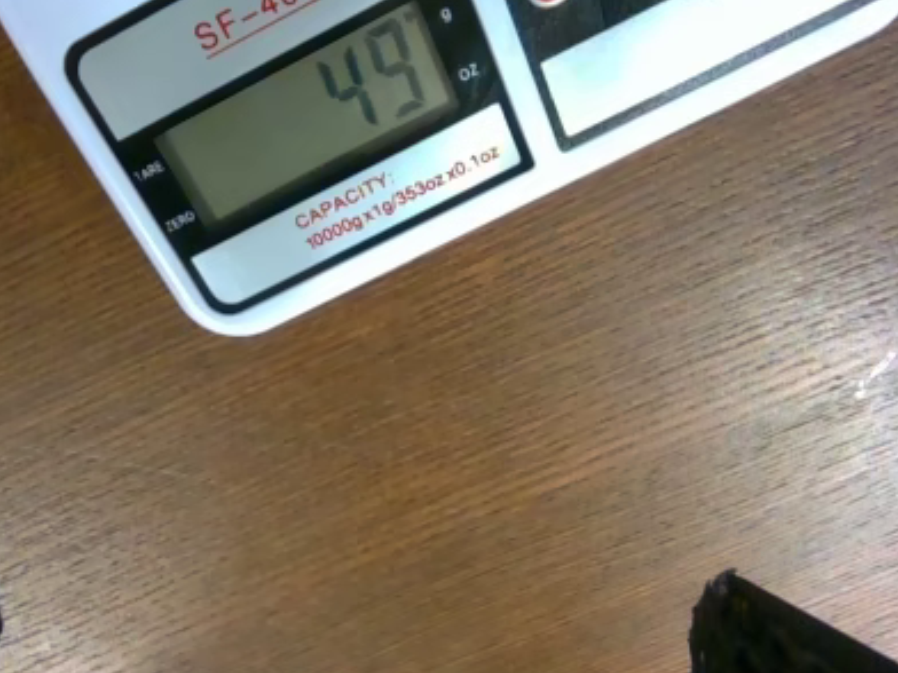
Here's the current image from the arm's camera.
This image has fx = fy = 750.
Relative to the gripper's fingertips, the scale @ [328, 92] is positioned 0.5 cm to the left, 5.5 cm up and 6.9 cm forward.
